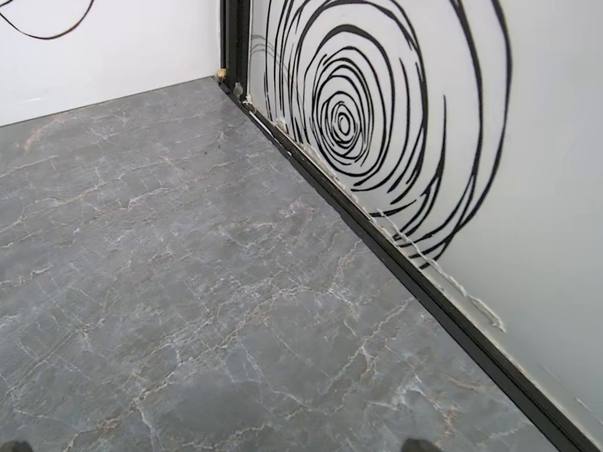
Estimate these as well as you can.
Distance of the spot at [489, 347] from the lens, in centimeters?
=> About 28.2cm.
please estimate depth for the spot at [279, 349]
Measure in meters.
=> About 0.237m.
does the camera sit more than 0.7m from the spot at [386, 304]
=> No.
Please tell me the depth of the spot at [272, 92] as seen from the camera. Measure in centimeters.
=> About 49.5cm.
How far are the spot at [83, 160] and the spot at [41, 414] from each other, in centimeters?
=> About 23.5cm.
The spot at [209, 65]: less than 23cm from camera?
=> No.
